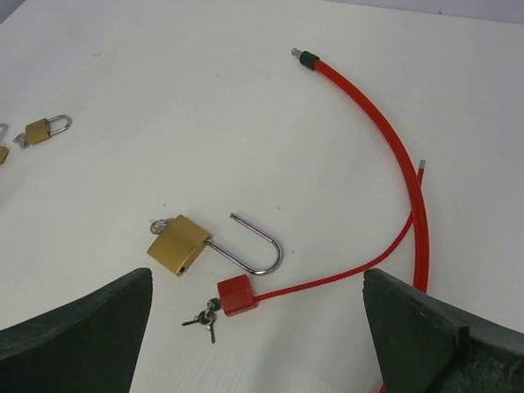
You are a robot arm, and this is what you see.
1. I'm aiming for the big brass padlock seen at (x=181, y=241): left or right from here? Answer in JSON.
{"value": "left"}
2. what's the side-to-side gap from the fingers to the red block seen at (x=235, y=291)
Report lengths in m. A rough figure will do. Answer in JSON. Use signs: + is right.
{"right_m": -0.02}
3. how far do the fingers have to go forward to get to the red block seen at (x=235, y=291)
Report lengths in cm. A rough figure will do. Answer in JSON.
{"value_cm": 11}
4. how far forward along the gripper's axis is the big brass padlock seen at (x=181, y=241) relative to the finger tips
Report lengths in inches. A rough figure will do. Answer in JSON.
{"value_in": 6}
